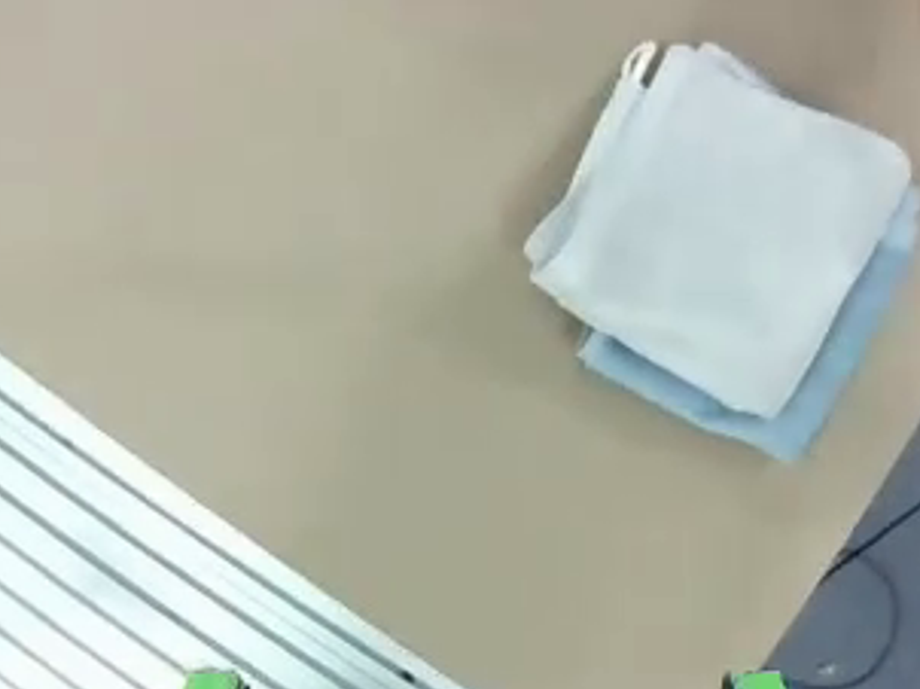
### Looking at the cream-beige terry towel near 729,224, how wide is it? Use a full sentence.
Side to side, the width of the cream-beige terry towel near 729,224 is about 17.7 cm.

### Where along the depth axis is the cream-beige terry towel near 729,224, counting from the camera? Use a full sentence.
The camera is separated from the cream-beige terry towel near 729,224 by 64.2 cm.

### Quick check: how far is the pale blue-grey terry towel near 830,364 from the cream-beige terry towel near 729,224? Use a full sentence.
The 3D distance between the pale blue-grey terry towel near 830,364 and the cream-beige terry towel near 729,224 comes to 10.3 cm.

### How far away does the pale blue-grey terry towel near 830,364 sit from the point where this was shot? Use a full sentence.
The camera sees the pale blue-grey terry towel near 830,364 at a depth of 62.6 cm.

